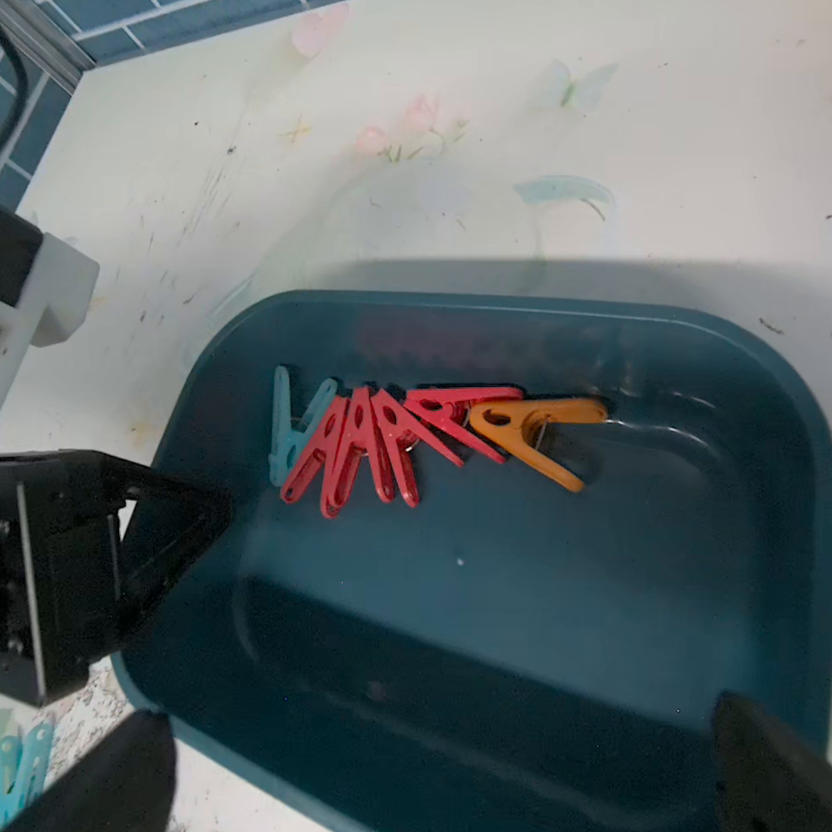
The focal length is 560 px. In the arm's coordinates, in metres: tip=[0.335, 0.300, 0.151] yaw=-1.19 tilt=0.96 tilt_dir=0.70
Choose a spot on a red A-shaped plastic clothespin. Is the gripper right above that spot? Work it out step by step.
Red A-shaped plastic clothespin: pixel (361, 441)
Spot straight below the gripper: (578, 703)
Offset right in the picture ≈ -0.086 m
Offset up in the picture ≈ 0.102 m
Picture right, in the arm's axes = (cos(yaw), sin(yaw)) = (cos(-1.19), sin(-1.19)) = (0.372, -0.928)
Picture up, in the arm's axes = (-sin(yaw), cos(yaw)) = (0.928, 0.372)
Move = offset right × picture right + offset up × picture up = -0.086 × (0.372, -0.928) + 0.102 × (0.928, 0.372) = (0.063, 0.118) m
Target = tip + move = (0.335, 0.300) + (0.063, 0.118) = (0.398, 0.418) m
Length of the move = √(0.063² + 0.118²) = 0.134 m
Lined up (within 0.02 m)? 0.134 ≥ 0.02, so no
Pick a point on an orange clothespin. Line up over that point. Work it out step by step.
Orange clothespin: pixel (511, 423)
Spot straight below the gripper: (578, 703)
Offset right in the picture ≈ -0.014 m
Offset up in the picture ≈ 0.098 m
Picture right, in the arm's axes = (cos(yaw), sin(yaw)) = (cos(-1.19), sin(-1.19)) = (0.372, -0.928)
Picture up, in the arm's axes = (-sin(yaw), cos(yaw)) = (0.928, 0.372)
Move = offset right × picture right + offset up × picture up = -0.014 × (0.372, -0.928) + 0.098 × (0.928, 0.372) = (0.086, 0.049) m
Target = tip + move = (0.335, 0.300) + (0.086, 0.049) = (0.421, 0.349) m
Length of the move = √(0.086² + 0.049²) = 0.099 m
Already lined up (within 0.02 m)? 0.099 ≥ 0.02, so no
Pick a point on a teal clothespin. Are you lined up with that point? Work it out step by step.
Teal clothespin: pixel (288, 438)
Spot straight below the gripper: (578, 703)
Offset right in the picture ≈ -0.121 m
Offset up in the picture ≈ 0.106 m
Picture right, in the arm's axes = (cos(yaw), sin(yaw)) = (cos(-1.19), sin(-1.19)) = (0.372, -0.928)
Picture up, in the arm's axes = (-sin(yaw), cos(yaw)) = (0.928, 0.372)
Move = offset right × picture right + offset up × picture up = -0.121 × (0.372, -0.928) + 0.106 × (0.928, 0.372) = (0.053, 0.152) m
Target = tip + move = (0.335, 0.300) + (0.053, 0.152) = (0.388, 0.452) m
Length of the move = √(0.053² + 0.152²) = 0.161 m
Lined up (within 0.02 m)? 0.161 ≥ 0.02, so no
